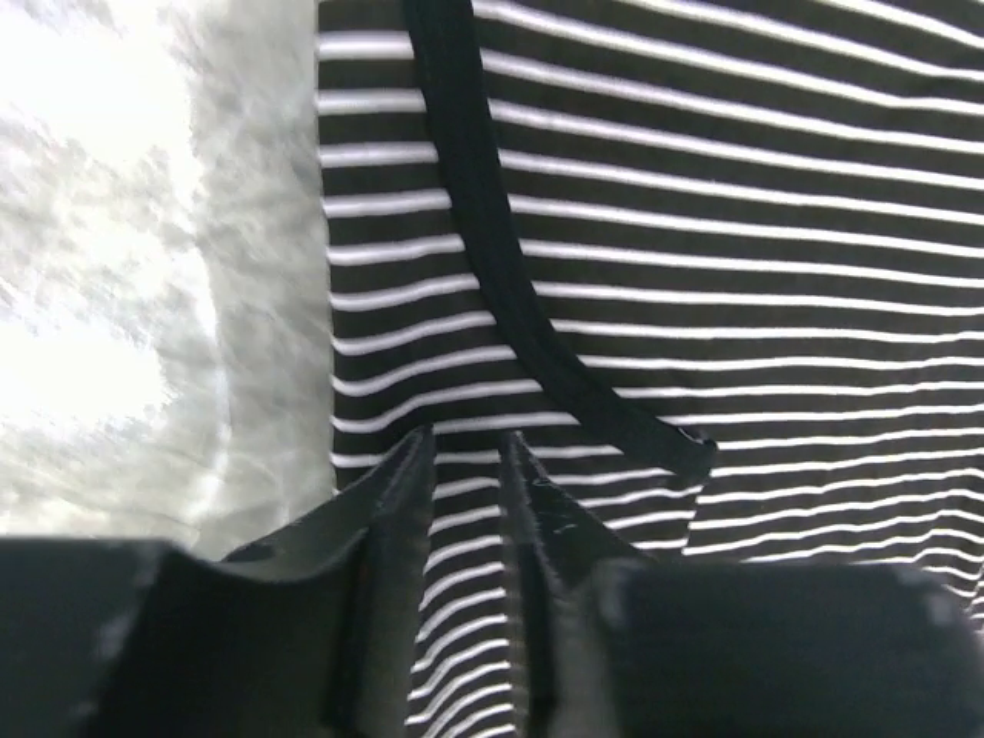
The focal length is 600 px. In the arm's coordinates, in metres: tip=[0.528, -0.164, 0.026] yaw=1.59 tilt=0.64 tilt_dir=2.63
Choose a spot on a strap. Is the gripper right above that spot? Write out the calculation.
Strap: at (438, 23)
Where the gripper would land: (458, 434)
Offset right in the image: about -0.006 m
Offset up in the image: about 0.091 m
Image right, in the arm's axes = (cos(yaw), sin(yaw)) = (cos(1.59), sin(1.59)) = (-0.019, 1.000)
Image up, in the arm's axes = (-sin(yaw), cos(yaw)) = (-1.000, -0.019)
Move = offset right * image right + offset up * image up = -0.006 * (-0.019, 1.000) + 0.091 * (-1.000, -0.019) = (-0.091, -0.008) m
Target = tip + move = (0.528, -0.164) + (-0.091, -0.008) = (0.437, -0.172) m
Length of the move = sqrt((-0.091)^2 + (-0.008)^2) = 0.091 m
Lined up (within 0.02 m)? 0.091 >= 0.02, so no
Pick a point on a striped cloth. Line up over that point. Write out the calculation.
Striped cloth: at (746, 180)
Where the gripper would land: (458, 434)
Offset right in the image: about 0.075 m
Offset up in the image: about 0.063 m
Image right, in the arm's axes = (cos(yaw), sin(yaw)) = (cos(1.59), sin(1.59)) = (-0.019, 1.000)
Image up, in the arm's axes = (-sin(yaw), cos(yaw)) = (-1.000, -0.019)
Move = offset right * image right + offset up * image up = 0.075 * (-0.019, 1.000) + 0.063 * (-1.000, -0.019) = (-0.064, 0.074) m
Target = tip + move = (0.528, -0.164) + (-0.064, 0.074) = (0.464, -0.090) m
Length of the move = sqrt((-0.064)^2 + 0.074^2) = 0.098 m
Lined up to begin with (within 0.02 m)? 0.098 >= 0.02, so no
